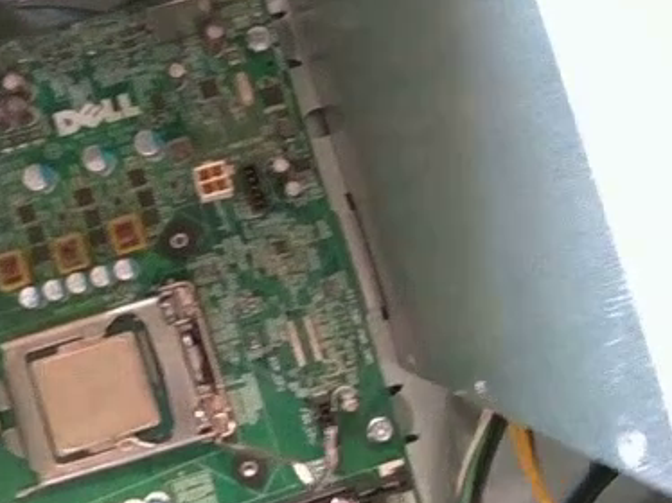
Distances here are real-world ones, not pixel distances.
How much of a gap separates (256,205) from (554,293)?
0.411ft

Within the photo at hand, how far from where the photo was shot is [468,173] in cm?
13.8

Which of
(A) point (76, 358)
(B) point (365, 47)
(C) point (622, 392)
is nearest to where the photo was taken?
(C) point (622, 392)

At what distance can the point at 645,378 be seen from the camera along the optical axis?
9.7 centimetres

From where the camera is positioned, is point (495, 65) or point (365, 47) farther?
point (365, 47)

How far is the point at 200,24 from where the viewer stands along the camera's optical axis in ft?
0.72

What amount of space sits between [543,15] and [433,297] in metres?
0.10

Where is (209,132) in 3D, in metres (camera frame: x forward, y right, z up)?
(0.227, -0.041, 0.039)

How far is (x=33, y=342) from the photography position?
212 mm

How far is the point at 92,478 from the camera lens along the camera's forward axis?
0.22 meters

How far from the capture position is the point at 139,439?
0.21m

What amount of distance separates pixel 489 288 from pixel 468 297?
1.6 centimetres

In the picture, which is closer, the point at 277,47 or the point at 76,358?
the point at 76,358

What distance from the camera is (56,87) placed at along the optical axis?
220 millimetres

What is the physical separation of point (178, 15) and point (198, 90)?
2.6 centimetres

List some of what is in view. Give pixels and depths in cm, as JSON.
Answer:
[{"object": "green motherboard", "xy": [60, 259], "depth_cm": 21.4}, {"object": "grey power-supply box", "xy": [543, 132], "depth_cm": 10.4}, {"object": "metal-framed socket", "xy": [115, 403], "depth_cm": 21.2}]

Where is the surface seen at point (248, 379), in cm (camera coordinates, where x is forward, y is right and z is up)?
(22.5, -2.8, -4.1)

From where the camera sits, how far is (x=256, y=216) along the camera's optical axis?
8.99 inches
